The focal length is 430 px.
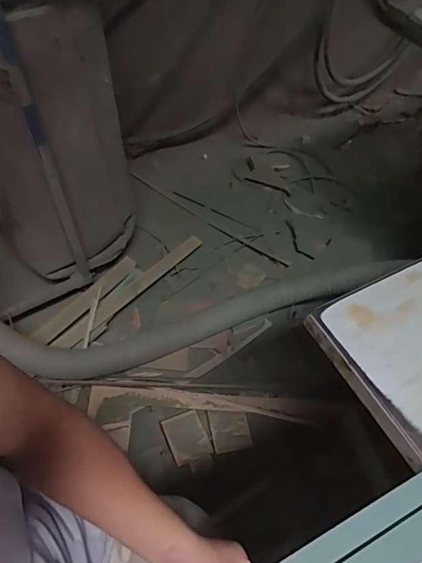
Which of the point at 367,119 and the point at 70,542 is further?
the point at 367,119

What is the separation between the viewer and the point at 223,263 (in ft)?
5.873

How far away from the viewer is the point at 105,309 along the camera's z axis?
1549 millimetres

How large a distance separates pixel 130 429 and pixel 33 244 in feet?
2.428

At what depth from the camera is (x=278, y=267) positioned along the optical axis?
1780 mm

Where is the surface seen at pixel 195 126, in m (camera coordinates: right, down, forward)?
(-0.075, -0.713, 2.008)

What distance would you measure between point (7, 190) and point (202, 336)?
812 mm

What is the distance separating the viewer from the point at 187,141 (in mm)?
2121

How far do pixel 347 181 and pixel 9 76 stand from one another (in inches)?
60.77

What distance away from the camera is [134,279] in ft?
5.425

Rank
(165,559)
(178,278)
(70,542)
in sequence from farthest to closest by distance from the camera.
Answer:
(178,278) > (70,542) > (165,559)

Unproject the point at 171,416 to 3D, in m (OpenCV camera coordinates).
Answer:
(-0.131, 0.448, 1.383)

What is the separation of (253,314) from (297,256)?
373 mm

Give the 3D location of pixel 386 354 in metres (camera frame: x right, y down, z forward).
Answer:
(0.258, 0.108, 0.635)

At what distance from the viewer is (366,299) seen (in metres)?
0.685

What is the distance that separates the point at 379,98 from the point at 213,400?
194.3 cm

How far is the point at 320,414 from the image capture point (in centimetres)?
134.5

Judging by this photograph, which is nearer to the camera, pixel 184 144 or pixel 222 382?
pixel 222 382

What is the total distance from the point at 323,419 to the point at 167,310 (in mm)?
692

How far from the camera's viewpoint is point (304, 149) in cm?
226.5

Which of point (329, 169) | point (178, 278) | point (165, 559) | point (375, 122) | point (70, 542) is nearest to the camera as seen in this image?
point (165, 559)

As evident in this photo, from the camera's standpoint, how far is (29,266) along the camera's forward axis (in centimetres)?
157.1

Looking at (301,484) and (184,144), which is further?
(184,144)
